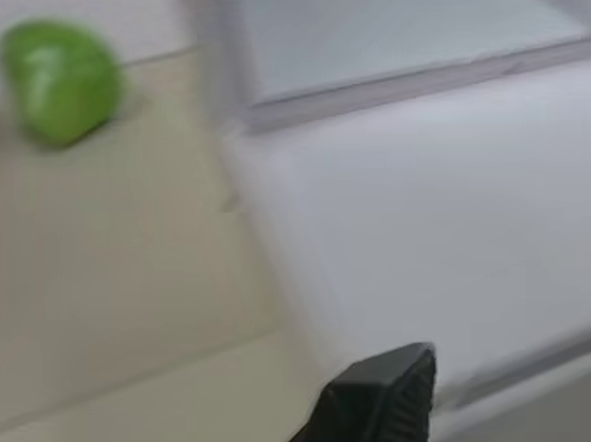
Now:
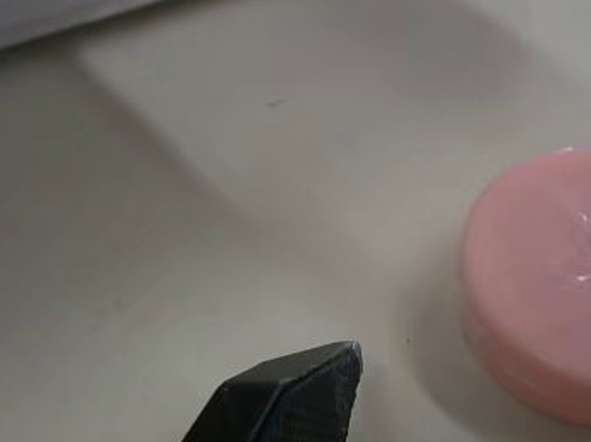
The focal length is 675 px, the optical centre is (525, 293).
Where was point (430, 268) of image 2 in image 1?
out of view
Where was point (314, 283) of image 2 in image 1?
out of view
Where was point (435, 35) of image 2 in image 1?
out of view
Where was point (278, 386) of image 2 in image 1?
on the gripper
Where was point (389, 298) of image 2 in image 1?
out of view
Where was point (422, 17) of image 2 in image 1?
out of view
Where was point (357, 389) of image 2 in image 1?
on the gripper
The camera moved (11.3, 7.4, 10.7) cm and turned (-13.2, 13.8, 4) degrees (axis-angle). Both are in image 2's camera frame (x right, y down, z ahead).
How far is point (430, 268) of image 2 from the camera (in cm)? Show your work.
Match in image 1: out of view, so can't triangulate
Depth by eye ~ 12.9 cm
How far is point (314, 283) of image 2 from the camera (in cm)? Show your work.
Match in image 1: out of view, so can't triangulate
Depth by eye ~ 12.6 cm
